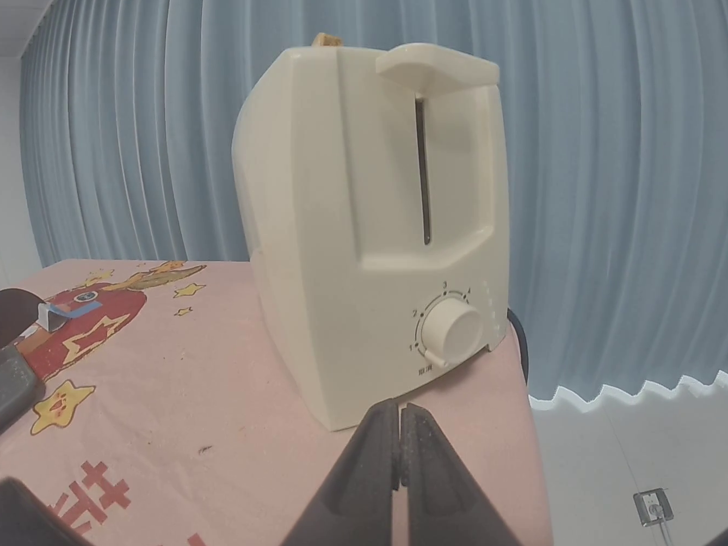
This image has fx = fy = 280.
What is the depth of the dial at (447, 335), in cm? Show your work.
Real span ≈ 3.2 cm
Edges: (428, 360), (471, 306)
Apparent span = √((471 - 428)² + (360 - 306)²) = 69 px
Distance from the camera = focal length × real span / apparent span = 280 × 3.2 / 69 = 13.0 cm
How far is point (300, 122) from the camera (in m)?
0.08
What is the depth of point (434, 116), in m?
0.11
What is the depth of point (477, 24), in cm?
61.5
